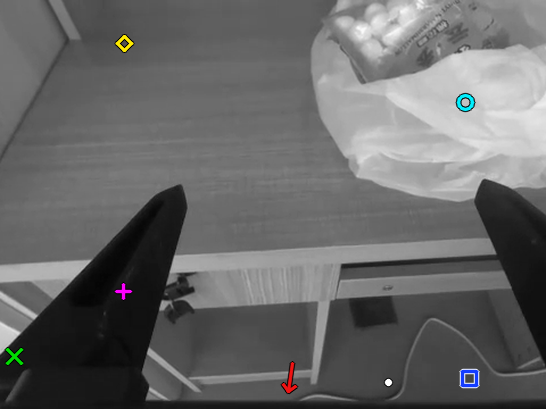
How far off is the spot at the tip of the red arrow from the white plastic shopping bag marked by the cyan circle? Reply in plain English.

Just about 29.7 inches.

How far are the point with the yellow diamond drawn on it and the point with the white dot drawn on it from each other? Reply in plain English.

Straight line: 31.3 inches.

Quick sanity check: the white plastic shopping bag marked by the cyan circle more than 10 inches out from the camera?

no

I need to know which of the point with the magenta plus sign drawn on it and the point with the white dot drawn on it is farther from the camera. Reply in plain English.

The point with the white dot drawn on it is the farther one.

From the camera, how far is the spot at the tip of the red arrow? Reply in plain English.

That's 31.3 inches.

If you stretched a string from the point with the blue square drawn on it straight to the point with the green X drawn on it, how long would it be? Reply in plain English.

approx 36.6 inches

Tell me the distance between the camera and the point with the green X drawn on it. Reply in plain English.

Depth: 2.8 inches.

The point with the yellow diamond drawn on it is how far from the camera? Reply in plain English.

That's 18.0 inches.

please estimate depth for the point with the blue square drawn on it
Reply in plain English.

30.8 inches.

